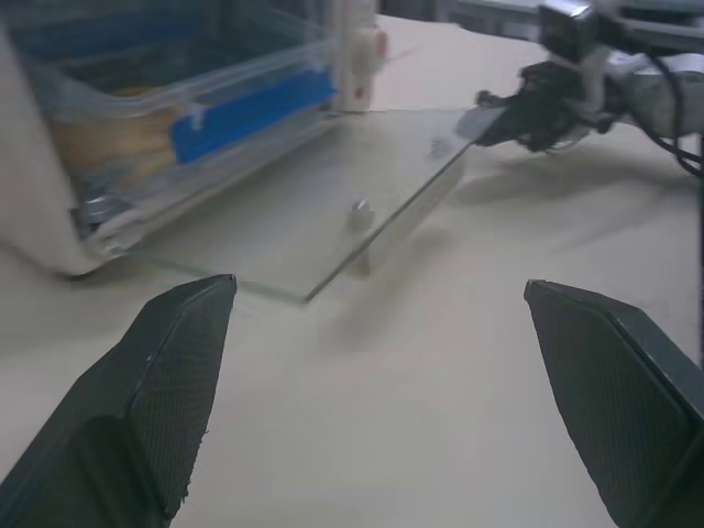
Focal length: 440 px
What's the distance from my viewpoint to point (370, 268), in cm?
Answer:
Approx. 26.7cm.
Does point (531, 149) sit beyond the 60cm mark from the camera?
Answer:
No.
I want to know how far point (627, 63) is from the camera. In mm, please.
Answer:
Approx. 338mm.
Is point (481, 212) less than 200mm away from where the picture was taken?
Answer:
No.
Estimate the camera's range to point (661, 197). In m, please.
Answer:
Approx. 0.347m.
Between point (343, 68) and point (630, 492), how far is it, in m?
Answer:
Approx. 0.360m.
